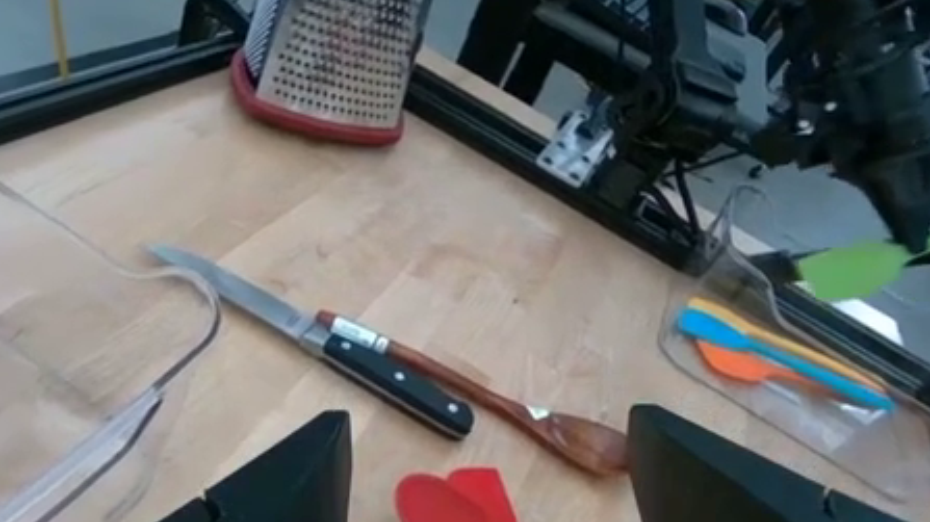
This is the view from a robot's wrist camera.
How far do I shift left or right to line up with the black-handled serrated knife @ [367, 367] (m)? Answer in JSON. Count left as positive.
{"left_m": 0.043}
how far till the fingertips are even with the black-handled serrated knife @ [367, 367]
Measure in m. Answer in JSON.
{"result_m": 0.259}
